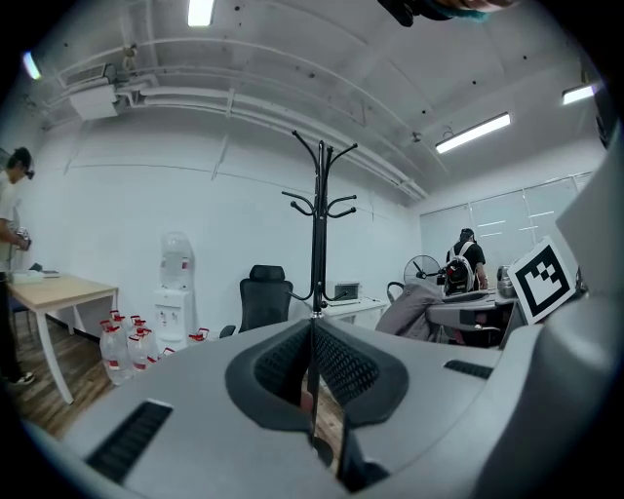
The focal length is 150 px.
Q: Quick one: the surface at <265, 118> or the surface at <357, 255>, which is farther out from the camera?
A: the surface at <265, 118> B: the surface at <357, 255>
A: B: the surface at <357, 255>
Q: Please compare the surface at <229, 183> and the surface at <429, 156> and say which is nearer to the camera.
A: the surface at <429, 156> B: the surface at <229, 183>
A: B: the surface at <229, 183>
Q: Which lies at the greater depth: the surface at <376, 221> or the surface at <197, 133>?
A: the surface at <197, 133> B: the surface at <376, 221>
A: B: the surface at <376, 221>
